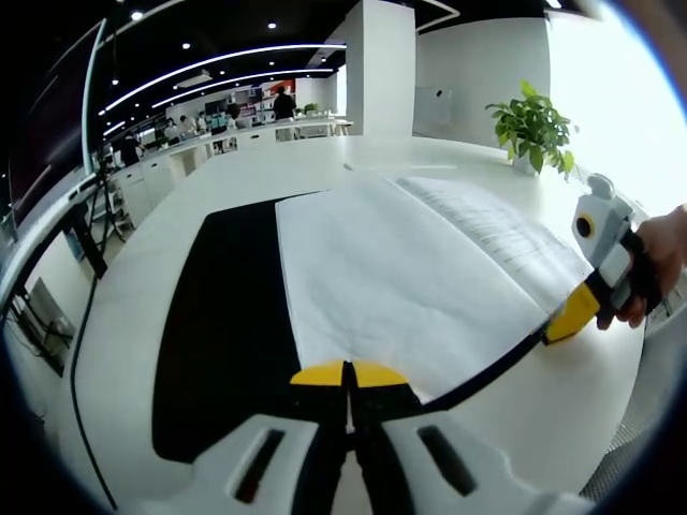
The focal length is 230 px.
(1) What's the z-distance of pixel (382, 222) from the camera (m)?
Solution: Pixel (382, 222) sits about 0.24 m away.
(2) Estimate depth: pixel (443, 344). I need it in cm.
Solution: It's 13 cm away.
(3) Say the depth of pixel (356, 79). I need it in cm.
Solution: The depth is 220 cm.
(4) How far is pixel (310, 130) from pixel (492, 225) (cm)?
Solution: Looks like 418 cm.
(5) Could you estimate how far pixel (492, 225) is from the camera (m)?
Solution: Maybe 0.23 m.
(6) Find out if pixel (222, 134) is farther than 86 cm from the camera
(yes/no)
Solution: yes
